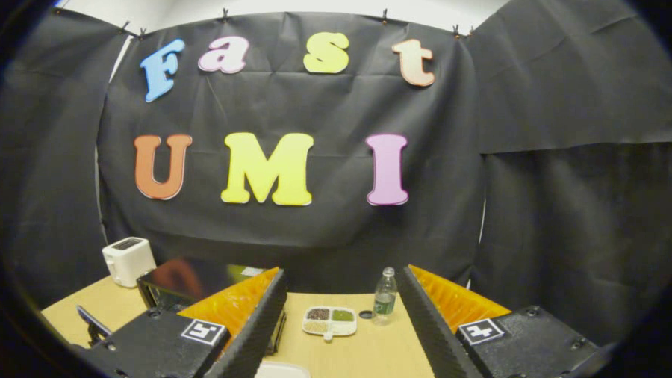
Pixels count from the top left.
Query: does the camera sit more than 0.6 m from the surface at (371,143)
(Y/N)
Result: Y
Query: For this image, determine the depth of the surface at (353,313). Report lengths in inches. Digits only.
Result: 26.8
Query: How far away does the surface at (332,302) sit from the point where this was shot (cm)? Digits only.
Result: 76.7
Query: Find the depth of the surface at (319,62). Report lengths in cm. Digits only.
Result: 90.1
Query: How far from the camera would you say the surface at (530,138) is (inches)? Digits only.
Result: 24.5
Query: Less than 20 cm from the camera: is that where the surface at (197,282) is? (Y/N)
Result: N
